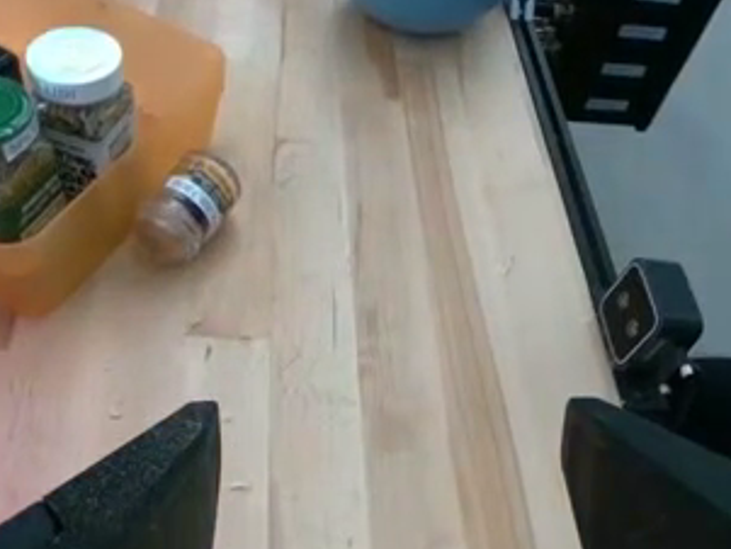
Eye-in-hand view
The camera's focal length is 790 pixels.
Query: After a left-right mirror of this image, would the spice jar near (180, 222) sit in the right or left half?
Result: right
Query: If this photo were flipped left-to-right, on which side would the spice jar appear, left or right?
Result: right
